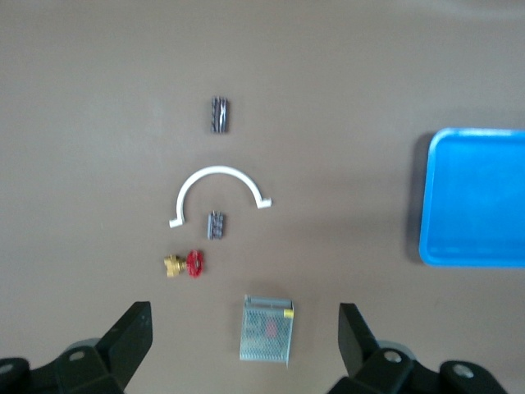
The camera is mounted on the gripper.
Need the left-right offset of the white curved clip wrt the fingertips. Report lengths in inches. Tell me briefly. For the white curved clip: 0.3 in right.
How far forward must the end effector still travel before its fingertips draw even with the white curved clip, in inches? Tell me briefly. The white curved clip: 17.4 in.
